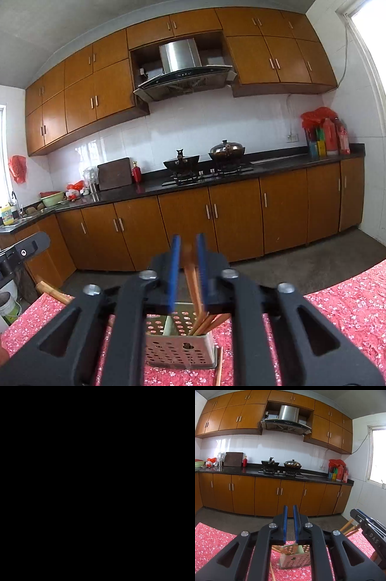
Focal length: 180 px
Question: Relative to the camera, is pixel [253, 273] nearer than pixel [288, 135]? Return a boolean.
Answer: true

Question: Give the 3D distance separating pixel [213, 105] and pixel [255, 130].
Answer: Around 0.47 meters, point to point.

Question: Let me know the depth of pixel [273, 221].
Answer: Its depth is about 1.26 meters.

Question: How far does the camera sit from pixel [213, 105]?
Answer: Pixel [213, 105] sits about 1.62 meters away.

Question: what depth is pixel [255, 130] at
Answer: That's 1.64 meters.

